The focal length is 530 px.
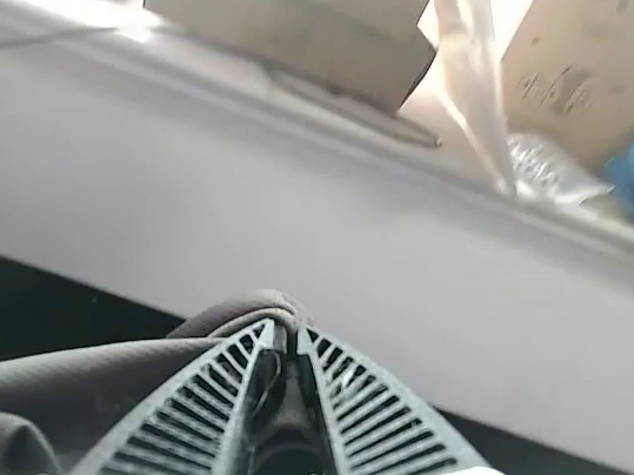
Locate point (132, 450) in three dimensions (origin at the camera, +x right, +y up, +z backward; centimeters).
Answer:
(-3.0, -3.5, -8.7)

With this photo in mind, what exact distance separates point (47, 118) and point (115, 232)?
0.120 meters

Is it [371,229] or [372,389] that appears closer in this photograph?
[372,389]

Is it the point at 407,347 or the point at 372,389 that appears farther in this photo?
the point at 407,347

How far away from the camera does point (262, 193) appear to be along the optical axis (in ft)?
1.572

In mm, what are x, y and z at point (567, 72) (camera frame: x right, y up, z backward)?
(245, 162, -530)

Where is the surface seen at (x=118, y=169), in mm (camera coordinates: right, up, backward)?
(-181, 62, -487)

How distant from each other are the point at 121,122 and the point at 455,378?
0.416 m

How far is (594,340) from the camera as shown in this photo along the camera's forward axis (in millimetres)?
523

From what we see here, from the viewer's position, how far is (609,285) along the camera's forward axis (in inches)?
19.15

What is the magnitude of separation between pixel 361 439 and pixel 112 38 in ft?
1.379

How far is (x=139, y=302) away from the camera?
570mm

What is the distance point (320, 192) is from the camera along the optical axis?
470 millimetres

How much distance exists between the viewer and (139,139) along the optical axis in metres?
0.468

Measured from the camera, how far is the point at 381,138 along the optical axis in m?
0.441

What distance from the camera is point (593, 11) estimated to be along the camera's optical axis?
49.9 centimetres

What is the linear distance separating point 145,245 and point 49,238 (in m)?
0.101

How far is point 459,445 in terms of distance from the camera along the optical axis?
0.090 meters

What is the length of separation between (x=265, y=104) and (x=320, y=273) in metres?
0.173

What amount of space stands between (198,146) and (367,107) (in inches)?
5.98
